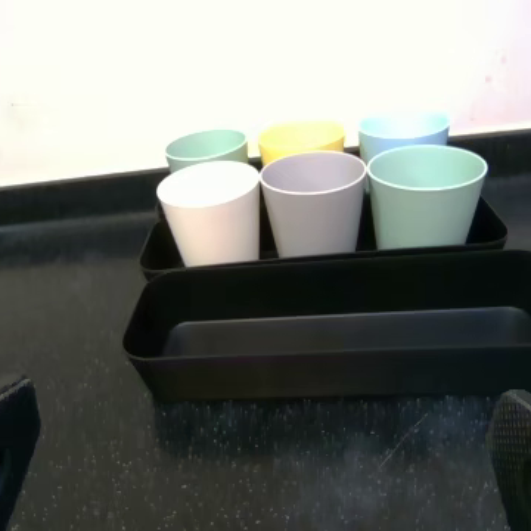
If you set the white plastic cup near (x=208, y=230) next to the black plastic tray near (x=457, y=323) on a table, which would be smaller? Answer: white plastic cup
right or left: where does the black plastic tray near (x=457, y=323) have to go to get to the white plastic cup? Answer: left
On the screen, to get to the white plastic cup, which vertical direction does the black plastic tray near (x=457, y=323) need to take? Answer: up
